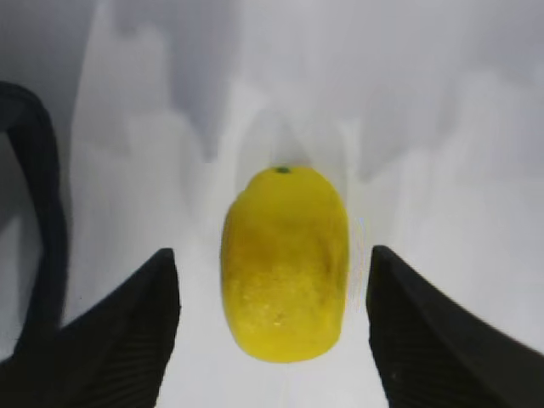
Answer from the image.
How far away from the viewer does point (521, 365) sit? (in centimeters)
About 6.6 cm
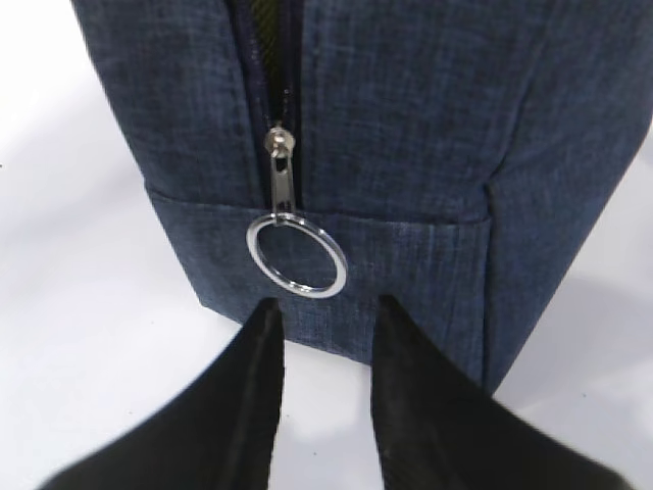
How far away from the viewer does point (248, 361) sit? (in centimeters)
About 8.7 cm
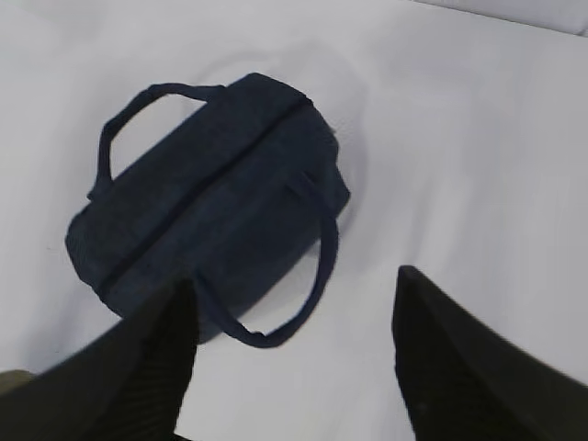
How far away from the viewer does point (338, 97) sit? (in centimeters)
About 57.1 cm
